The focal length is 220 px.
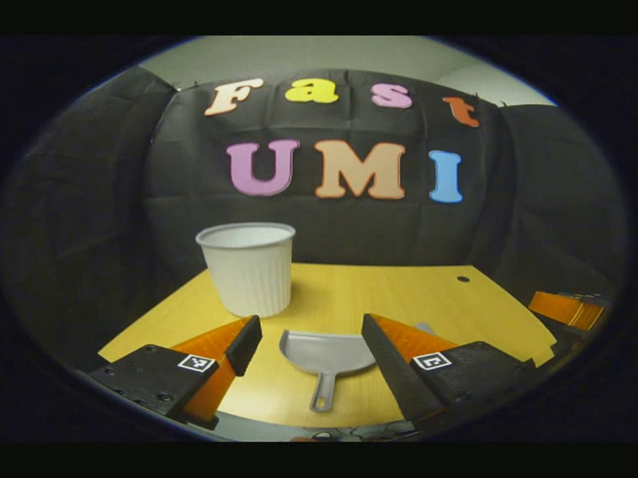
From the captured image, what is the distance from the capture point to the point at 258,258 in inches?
14.98

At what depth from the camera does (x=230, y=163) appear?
624mm

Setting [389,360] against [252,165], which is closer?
[389,360]

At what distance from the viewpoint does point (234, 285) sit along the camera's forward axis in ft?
1.296

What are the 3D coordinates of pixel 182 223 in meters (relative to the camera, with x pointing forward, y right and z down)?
(0.689, -0.519, -0.071)

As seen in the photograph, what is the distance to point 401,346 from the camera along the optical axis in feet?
0.288

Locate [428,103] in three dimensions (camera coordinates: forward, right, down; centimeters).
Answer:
(52.4, 38.8, -53.8)

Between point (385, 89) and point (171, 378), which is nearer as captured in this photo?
point (171, 378)

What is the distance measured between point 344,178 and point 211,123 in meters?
0.525

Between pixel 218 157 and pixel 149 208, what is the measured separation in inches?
16.12

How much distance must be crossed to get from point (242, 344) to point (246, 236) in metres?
0.443

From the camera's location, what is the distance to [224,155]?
614 millimetres

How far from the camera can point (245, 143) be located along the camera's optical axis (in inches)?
23.67

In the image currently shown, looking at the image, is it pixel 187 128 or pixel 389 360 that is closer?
pixel 389 360

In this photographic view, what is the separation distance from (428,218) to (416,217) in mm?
50

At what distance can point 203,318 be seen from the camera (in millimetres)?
410

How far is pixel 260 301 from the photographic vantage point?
1.370 feet
